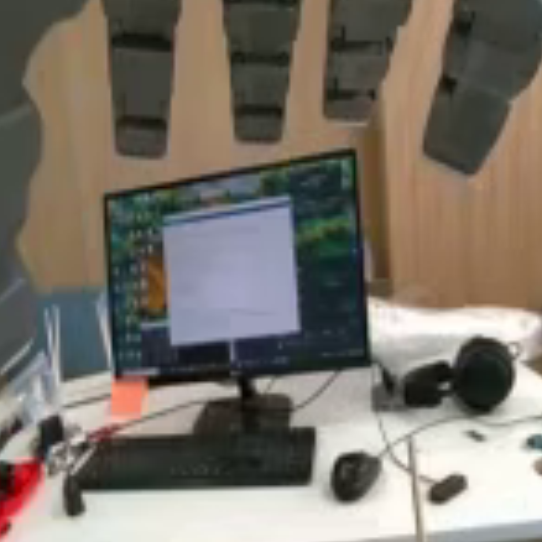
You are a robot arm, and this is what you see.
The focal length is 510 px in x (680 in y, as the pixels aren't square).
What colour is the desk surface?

White

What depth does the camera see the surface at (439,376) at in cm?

105.2 centimeters.

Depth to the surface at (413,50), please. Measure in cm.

248.2 centimeters.

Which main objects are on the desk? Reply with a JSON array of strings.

["monitor", "keyboard", "mouse", "headphones", "orange sticky note"]

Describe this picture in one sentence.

A robotic hand's dark fingers reach in from the top of the view over a white desk holding a computer screen, a keyboard, a mouse and headphones, with a wood-panelled surface behind.

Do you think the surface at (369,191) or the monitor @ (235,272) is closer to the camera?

The monitor @ (235,272).

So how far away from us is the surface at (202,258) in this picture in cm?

106.1 centimeters.

